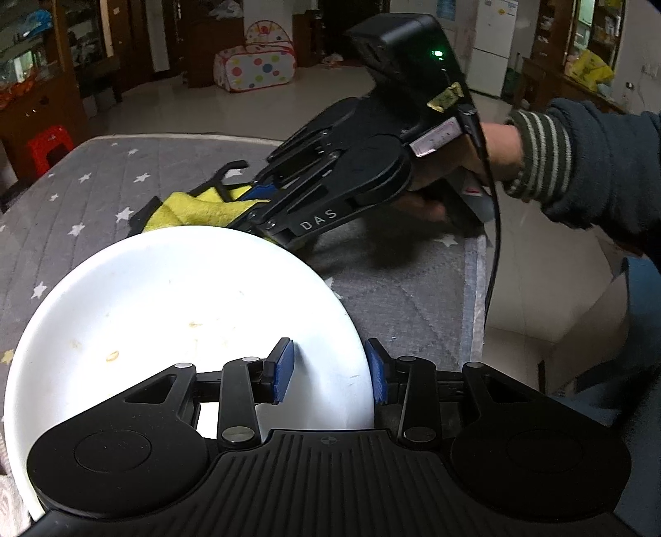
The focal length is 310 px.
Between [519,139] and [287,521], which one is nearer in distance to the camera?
[287,521]

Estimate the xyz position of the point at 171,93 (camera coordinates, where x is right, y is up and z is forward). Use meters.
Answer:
(-1.836, 2.077, 2.837)

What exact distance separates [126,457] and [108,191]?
14.97 inches

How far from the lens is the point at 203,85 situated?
291.5 centimetres

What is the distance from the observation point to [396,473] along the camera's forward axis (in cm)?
4.9

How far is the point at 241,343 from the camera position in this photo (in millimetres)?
173

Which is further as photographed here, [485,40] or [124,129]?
[485,40]

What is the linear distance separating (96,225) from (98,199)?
0.058 meters

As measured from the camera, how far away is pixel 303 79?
9.665 ft

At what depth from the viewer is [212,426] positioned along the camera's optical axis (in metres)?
0.145

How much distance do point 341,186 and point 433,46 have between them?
0.278ft

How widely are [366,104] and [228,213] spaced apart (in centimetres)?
12.2

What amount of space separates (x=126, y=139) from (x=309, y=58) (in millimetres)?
3946

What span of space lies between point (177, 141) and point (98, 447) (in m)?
0.453

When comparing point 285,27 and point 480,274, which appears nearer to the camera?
point 480,274

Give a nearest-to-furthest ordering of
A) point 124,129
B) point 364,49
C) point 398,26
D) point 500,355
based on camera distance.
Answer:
point 398,26 < point 364,49 < point 500,355 < point 124,129

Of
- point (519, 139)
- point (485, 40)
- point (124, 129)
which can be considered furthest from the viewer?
point (485, 40)

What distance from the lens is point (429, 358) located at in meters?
0.175

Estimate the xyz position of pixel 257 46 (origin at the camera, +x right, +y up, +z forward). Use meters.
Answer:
(-0.803, 2.538, 2.740)

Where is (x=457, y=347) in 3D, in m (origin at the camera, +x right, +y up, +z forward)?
(0.082, -0.049, 0.180)

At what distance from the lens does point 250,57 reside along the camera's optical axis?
239.5 centimetres

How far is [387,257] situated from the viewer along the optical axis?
0.758 ft

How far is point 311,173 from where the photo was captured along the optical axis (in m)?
0.175
